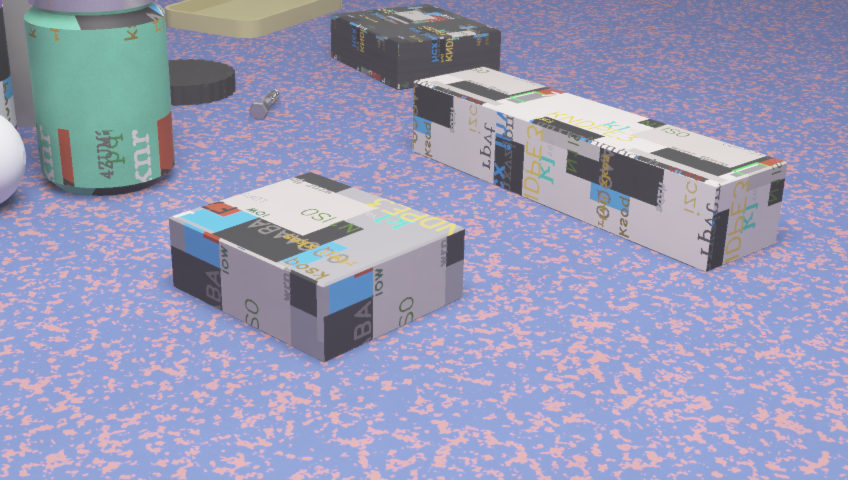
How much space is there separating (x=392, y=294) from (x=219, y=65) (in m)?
0.329

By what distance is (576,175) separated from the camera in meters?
0.508

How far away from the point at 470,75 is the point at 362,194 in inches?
6.07

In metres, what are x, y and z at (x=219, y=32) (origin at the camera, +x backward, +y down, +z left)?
(-0.810, -0.142, 0.140)

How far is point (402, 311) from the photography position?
0.416m

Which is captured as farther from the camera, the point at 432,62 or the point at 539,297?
the point at 432,62

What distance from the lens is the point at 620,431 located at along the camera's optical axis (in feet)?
1.177

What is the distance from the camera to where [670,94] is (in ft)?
2.291

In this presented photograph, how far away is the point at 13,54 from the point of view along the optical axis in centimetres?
59.7

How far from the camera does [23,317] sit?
42.0cm

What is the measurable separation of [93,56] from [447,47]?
0.841ft

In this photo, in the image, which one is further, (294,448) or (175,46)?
(175,46)

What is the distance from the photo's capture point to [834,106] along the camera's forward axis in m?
0.682

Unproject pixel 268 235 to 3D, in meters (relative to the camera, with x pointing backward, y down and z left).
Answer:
(-0.418, -0.002, 0.055)

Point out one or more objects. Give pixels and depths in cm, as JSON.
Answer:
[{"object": "bolt", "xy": [264, 105], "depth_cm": 63.4}]

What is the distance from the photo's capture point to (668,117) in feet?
2.152

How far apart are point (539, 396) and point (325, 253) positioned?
0.088 meters

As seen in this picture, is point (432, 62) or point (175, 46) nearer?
point (432, 62)
